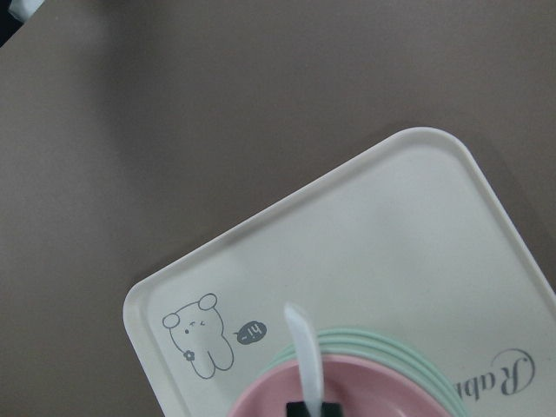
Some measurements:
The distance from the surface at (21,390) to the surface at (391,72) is 47 centimetres.
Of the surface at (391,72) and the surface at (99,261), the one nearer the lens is the surface at (391,72).
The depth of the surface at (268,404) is 22 centimetres.
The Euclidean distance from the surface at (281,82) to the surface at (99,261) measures 23 centimetres.
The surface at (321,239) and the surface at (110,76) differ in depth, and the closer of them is the surface at (321,239).
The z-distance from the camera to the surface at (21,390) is 42 centimetres.
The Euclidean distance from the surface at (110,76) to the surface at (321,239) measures 24 centimetres.
